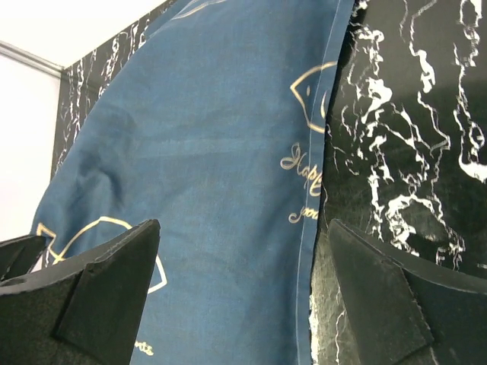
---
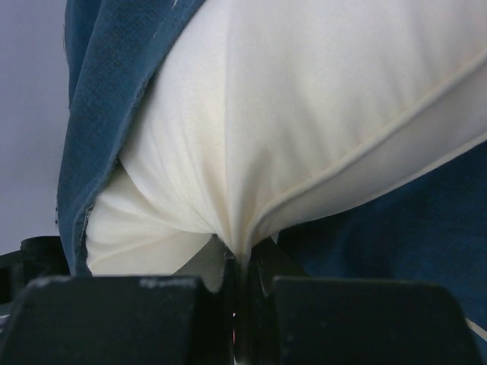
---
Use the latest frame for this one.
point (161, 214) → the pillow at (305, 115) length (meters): 0.08
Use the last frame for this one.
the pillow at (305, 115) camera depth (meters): 0.10
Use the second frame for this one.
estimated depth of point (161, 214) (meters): 0.14
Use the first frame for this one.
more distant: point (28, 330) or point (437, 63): point (437, 63)
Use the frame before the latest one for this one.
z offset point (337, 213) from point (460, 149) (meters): 0.06
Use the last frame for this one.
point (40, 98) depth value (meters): 0.58
